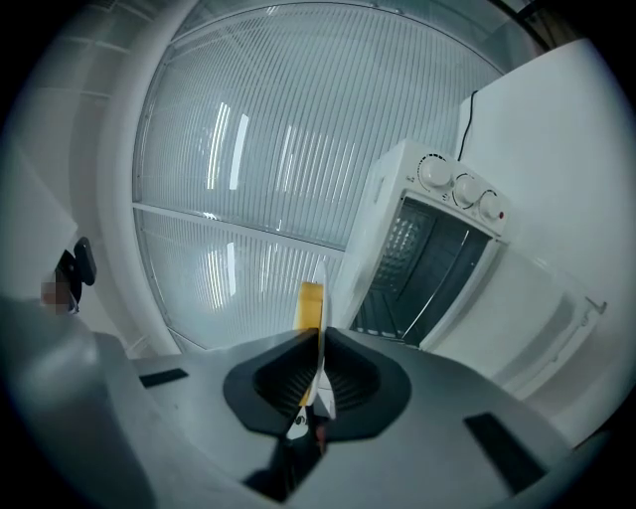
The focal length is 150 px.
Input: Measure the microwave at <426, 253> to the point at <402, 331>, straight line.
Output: Approximately 23 centimeters.
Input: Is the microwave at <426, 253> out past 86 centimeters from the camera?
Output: No
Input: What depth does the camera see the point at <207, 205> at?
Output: Close to 51 centimeters.
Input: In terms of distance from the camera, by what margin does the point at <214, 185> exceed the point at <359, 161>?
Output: Close to 7 centimeters.
